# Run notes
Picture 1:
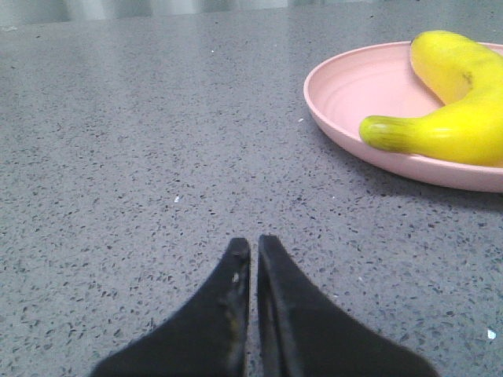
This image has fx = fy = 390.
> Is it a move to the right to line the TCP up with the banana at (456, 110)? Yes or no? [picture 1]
yes
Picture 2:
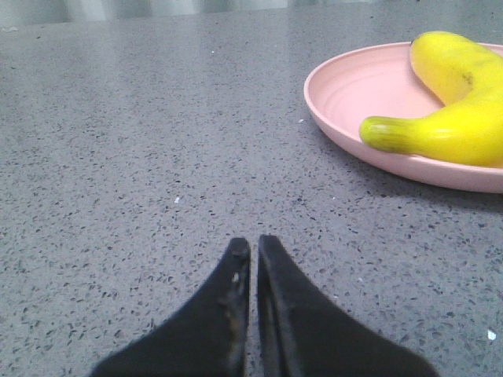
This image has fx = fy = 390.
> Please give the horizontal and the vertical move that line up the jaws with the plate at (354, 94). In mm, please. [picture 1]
That's 85mm right and 22mm up.
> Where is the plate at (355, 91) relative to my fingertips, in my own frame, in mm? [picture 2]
87mm right, 23mm up and 219mm forward to get there.
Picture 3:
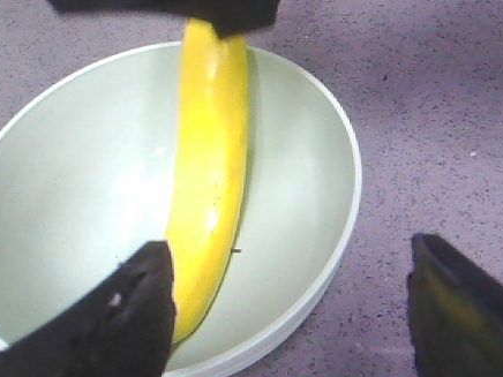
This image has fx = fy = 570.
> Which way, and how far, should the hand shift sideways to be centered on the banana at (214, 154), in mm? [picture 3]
38mm left to line up with the banana at (214, 154).
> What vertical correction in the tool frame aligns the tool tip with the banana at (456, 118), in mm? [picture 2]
Roughly 30mm up.
